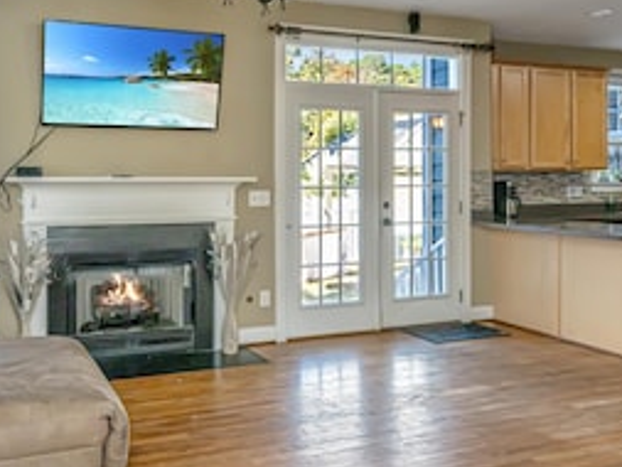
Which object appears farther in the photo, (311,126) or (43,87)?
(311,126)

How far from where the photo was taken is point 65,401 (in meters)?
2.52

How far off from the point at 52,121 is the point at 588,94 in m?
5.35

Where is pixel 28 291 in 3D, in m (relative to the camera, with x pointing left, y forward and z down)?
(1.86, 4.32, 0.38)

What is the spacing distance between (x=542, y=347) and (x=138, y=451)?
339cm

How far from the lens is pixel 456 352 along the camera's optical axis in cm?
519

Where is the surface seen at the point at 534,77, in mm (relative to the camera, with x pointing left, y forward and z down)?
(-2149, 6897, -1533)

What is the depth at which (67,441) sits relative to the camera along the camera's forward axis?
2.48 m

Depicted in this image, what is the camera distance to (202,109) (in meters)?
4.97

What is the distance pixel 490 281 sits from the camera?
6408 mm

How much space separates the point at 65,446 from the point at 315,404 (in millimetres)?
1748

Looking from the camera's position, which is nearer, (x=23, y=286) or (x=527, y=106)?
(x=23, y=286)

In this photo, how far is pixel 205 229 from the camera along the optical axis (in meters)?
5.00

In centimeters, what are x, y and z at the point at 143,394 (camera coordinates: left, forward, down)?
(102, 406, 97)

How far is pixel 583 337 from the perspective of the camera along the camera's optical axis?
219 inches

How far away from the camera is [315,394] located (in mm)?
4131

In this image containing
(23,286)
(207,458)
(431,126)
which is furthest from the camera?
(431,126)

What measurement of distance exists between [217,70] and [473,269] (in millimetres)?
2948

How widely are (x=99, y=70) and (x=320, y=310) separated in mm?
2561

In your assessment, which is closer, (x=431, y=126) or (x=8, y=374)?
(x=8, y=374)

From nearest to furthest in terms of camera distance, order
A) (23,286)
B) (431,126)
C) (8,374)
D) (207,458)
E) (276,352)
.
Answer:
(8,374), (207,458), (23,286), (276,352), (431,126)

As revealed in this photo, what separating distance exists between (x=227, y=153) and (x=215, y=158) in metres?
0.11

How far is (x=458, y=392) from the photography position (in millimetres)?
4252
